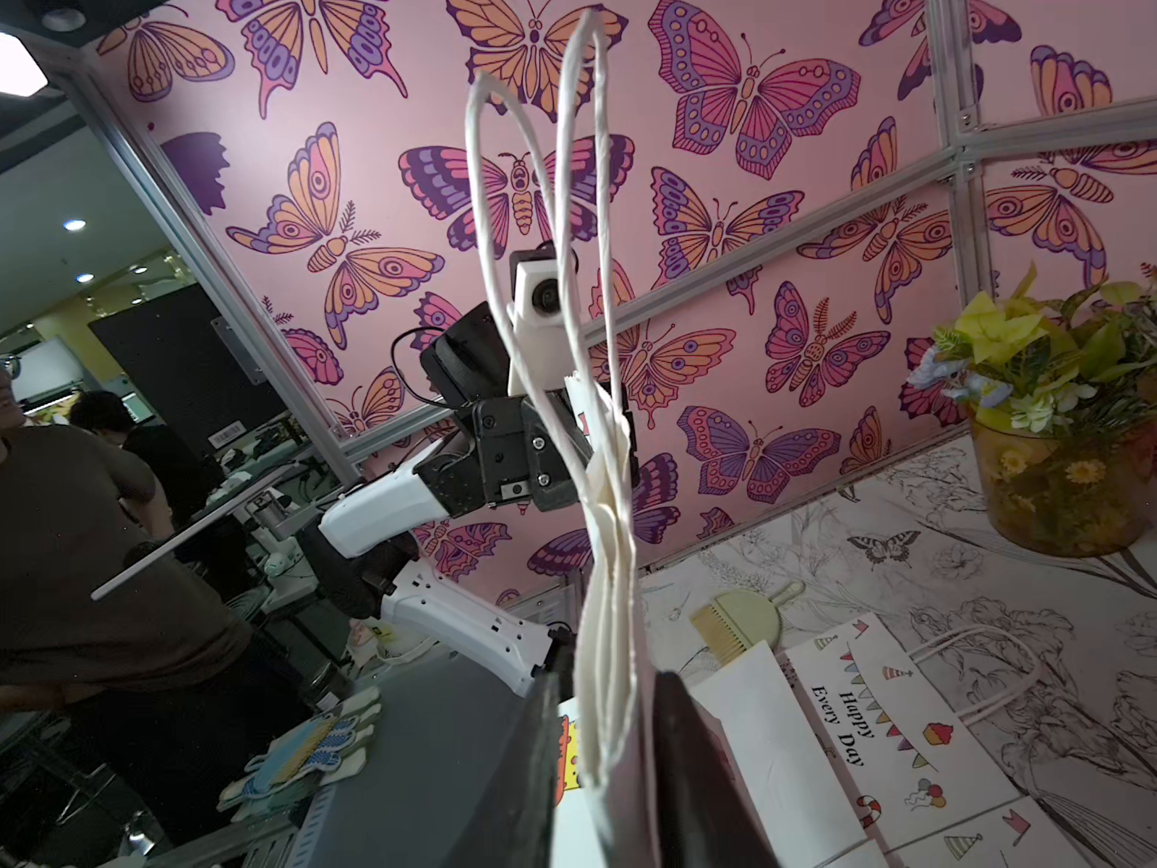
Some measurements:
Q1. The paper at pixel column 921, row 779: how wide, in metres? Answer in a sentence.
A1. The physical width of the paper at pixel column 921, row 779 comes out to 0.127 m.

